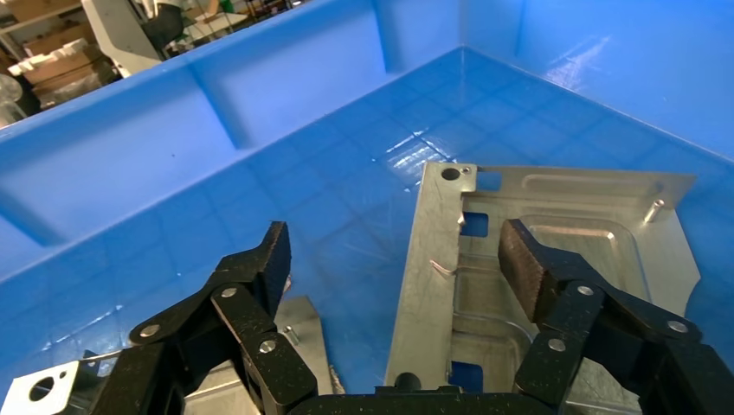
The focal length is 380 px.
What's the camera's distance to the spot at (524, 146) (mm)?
342
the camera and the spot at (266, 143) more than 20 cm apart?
yep
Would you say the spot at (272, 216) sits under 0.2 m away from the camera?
nope
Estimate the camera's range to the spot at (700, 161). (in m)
0.298
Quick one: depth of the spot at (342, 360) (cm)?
24.2
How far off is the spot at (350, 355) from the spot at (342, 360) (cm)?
0.6
